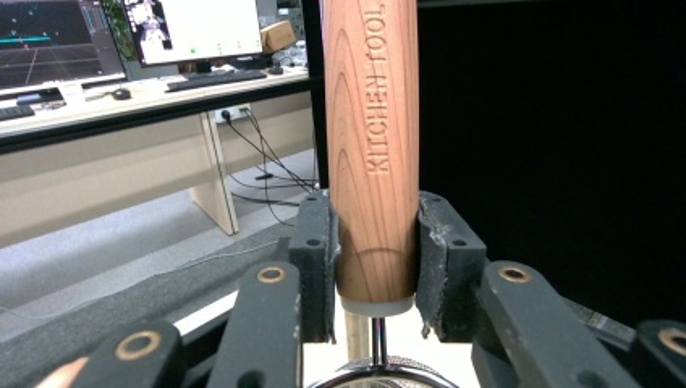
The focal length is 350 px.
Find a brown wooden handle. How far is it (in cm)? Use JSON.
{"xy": [369, 26], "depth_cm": 8.5}
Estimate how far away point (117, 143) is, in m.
1.388
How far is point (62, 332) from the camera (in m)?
1.325
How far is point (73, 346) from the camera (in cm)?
126.3
